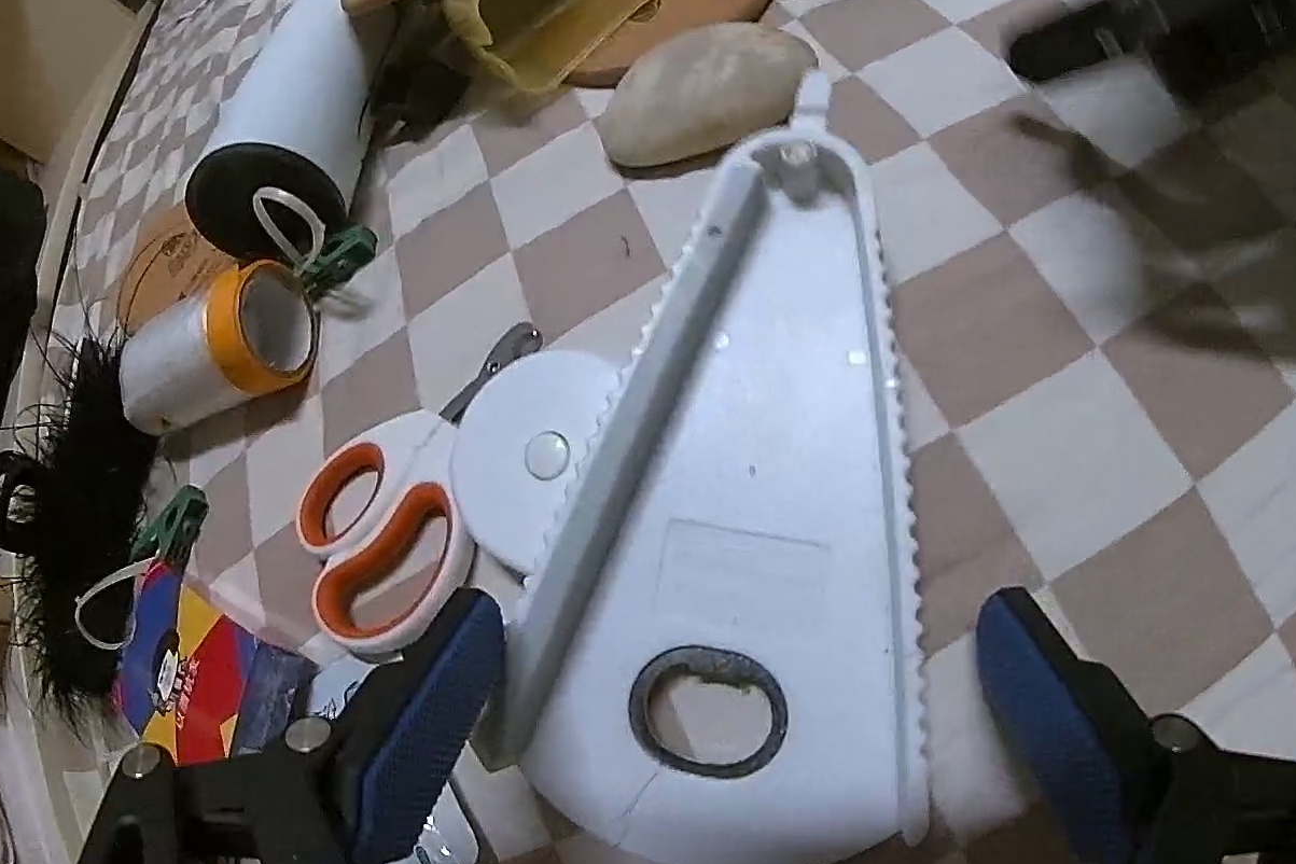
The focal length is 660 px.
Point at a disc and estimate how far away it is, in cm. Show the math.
Location: (528, 430)
Opposite edges: (477, 543), (562, 351)
Size in pixels = √((562 - 477)² + (543 - 351)²) = 210 px
True size ≈ 4.9 cm
Depth = focal length × true size / size in pixels = 660 × 4.9 / 210 = 15.4 cm
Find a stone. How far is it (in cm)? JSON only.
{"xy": [714, 84], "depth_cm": 17.1}
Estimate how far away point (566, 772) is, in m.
0.12
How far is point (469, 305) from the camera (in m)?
0.18
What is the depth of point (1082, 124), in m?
0.15
